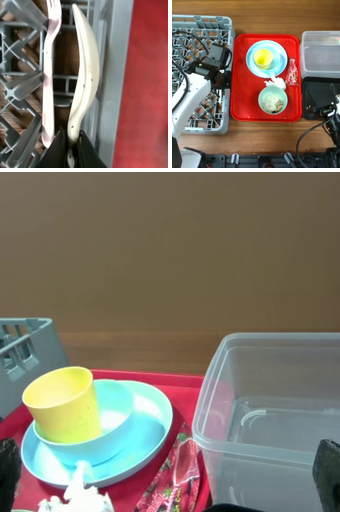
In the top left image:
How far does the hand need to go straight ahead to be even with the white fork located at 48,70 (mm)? about 61mm
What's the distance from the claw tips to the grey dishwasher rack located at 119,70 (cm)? about 5.1cm
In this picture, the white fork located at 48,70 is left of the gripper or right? left
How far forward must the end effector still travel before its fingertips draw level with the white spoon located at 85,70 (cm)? about 0.8cm
